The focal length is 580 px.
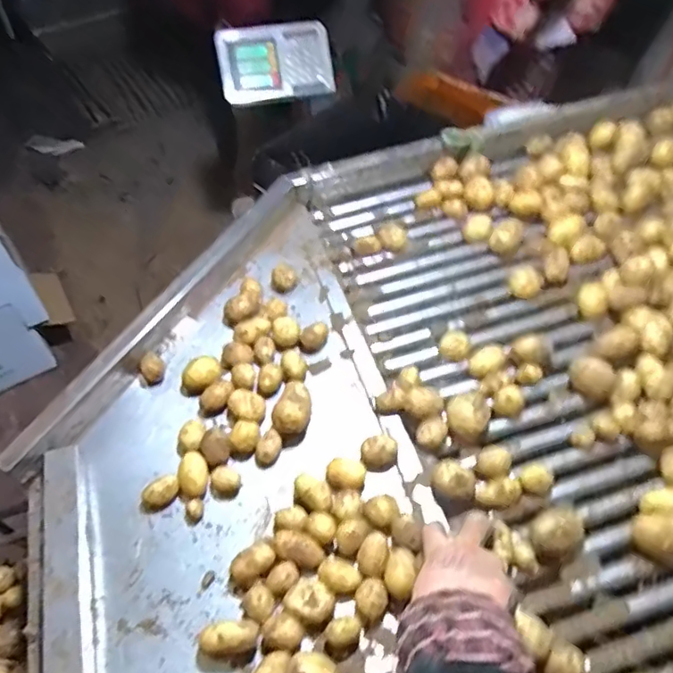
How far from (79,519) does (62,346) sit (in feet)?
3.846

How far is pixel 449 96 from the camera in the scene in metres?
1.382

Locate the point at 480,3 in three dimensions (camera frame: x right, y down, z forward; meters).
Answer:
(0.341, -0.789, 1.365)

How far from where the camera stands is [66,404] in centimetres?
66.1

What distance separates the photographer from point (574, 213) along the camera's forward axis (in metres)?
0.829

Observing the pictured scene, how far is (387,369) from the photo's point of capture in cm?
73.2

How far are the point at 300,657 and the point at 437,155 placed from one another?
0.727 metres

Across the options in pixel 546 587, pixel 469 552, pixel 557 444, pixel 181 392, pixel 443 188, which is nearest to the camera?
pixel 469 552

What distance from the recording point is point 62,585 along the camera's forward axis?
0.571m

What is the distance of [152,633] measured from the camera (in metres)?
0.567

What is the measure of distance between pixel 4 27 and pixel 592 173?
2.448 metres

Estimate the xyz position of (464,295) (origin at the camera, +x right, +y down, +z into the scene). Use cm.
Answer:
(17.6, -5.6, 79.1)

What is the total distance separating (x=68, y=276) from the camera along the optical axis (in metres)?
1.682

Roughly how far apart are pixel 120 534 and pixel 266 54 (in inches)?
43.05

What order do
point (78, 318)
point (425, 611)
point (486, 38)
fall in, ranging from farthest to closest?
1. point (78, 318)
2. point (486, 38)
3. point (425, 611)

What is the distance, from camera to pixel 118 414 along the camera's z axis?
708 millimetres

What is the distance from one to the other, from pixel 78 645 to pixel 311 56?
1.207 metres

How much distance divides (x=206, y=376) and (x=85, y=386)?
0.458 ft

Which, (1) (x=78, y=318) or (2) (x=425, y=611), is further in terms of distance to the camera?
(1) (x=78, y=318)

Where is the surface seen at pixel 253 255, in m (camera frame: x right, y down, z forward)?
(-0.122, -0.118, 0.845)

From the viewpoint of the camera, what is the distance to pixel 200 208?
1.974 m

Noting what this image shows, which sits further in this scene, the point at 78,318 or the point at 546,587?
the point at 78,318

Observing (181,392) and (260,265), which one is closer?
(181,392)
